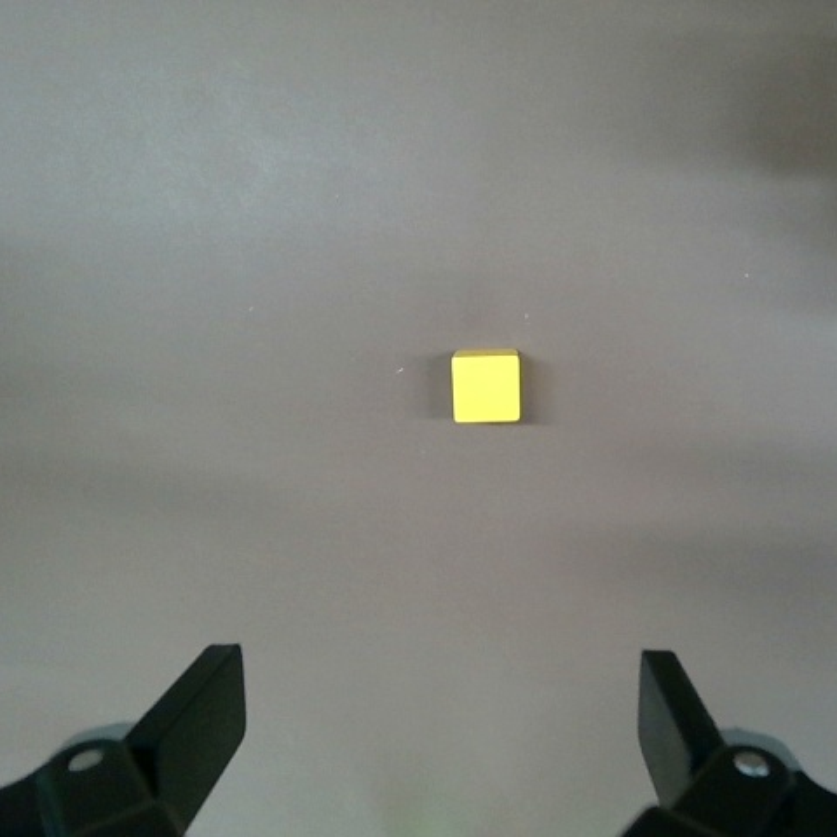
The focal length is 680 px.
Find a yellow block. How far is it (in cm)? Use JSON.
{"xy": [485, 374], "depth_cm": 50.1}
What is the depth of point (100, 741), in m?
0.12
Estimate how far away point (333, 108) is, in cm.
51.4
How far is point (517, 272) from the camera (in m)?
0.53
